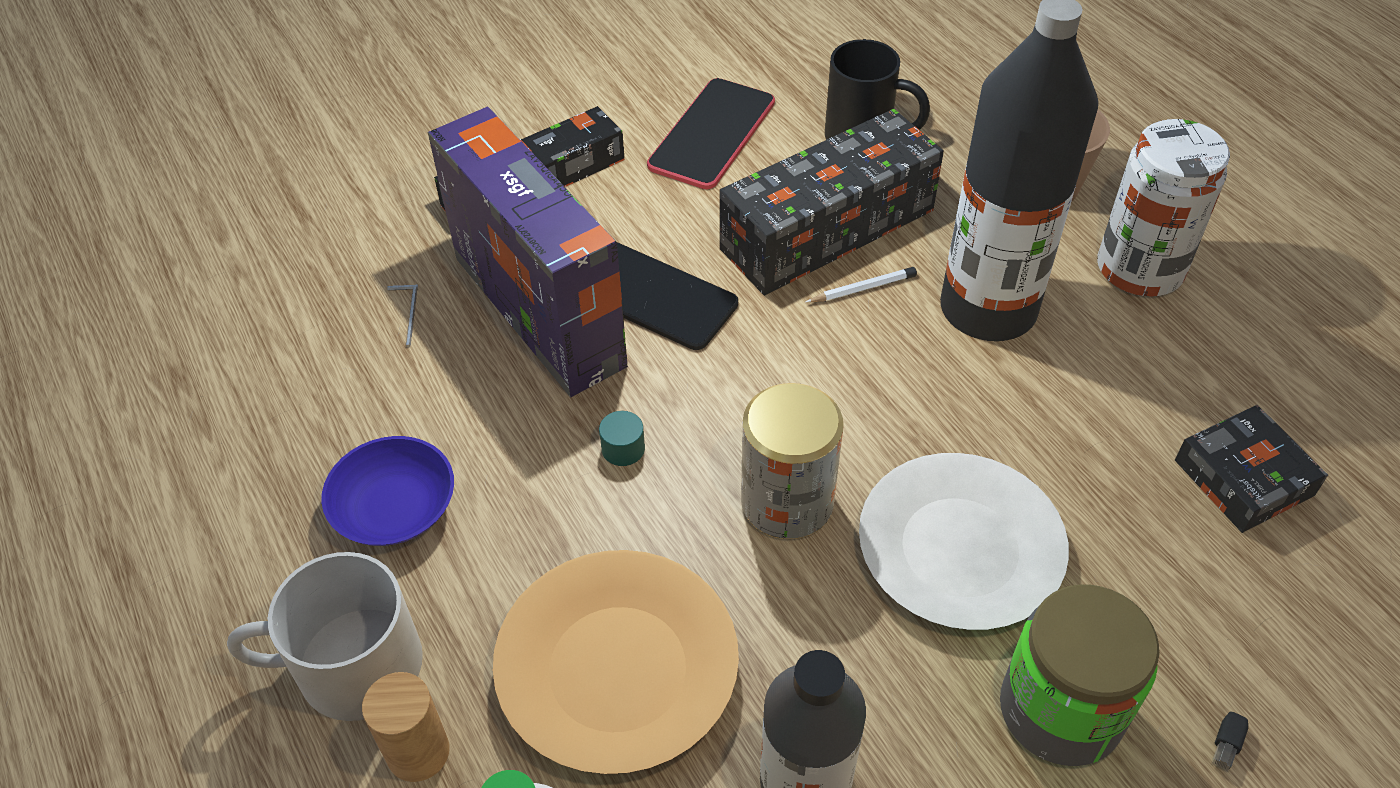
The jar near <1079, 674> to the mug near <866, 95>, how far? about 62.7 cm
Camera-to-mug near <866, 95> range? about 122.4 cm
Of point <1378, 65> and point <500, 409>, which one is farther from the camera? point <1378, 65>
How far does the phone near <671, 300> lie from the point of view of this shot? about 115.1 cm
Is the plate near <615, 661> less than 42 cm out from the lens? (yes/no) no
The jar near <1079, 674> vs point <605, 601>: is the first one farther from the camera? (yes/no) no
Depth check: is point <462, 387> in front of point <1197, 70> from the camera's point of view? (yes/no) yes
